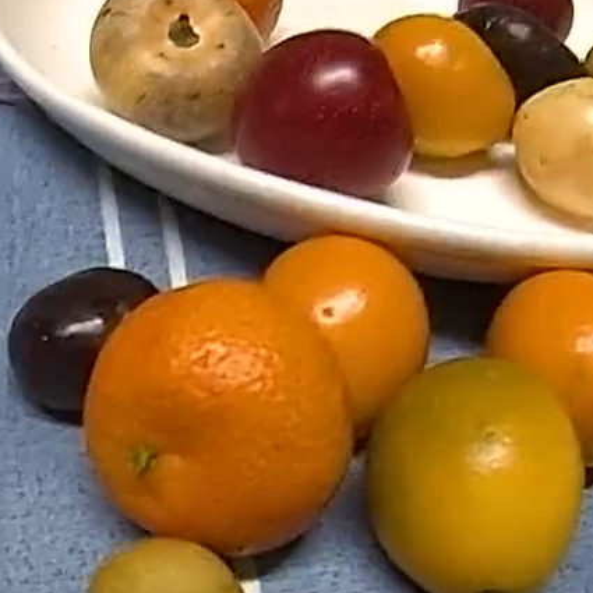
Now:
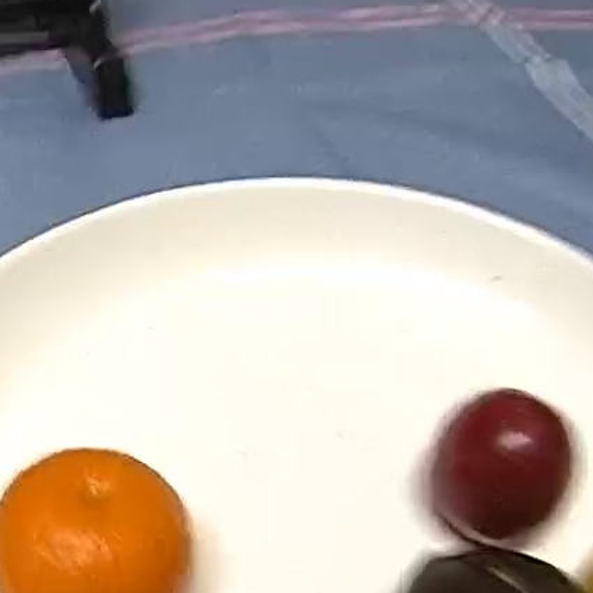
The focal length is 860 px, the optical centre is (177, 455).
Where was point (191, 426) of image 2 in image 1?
out of view
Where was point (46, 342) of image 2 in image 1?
out of view
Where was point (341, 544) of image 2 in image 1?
hidden
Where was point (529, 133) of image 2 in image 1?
out of view
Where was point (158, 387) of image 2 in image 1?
out of view
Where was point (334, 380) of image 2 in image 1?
out of view
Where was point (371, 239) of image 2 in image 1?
out of view
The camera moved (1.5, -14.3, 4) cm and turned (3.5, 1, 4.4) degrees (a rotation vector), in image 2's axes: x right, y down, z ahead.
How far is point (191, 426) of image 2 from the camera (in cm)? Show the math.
Match in image 1: out of view, so can't triangulate
Depth by eye: about 23.9 cm
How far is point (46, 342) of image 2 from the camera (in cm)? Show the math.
Match in image 1: out of view, so can't triangulate
Depth by eye: about 24.6 cm
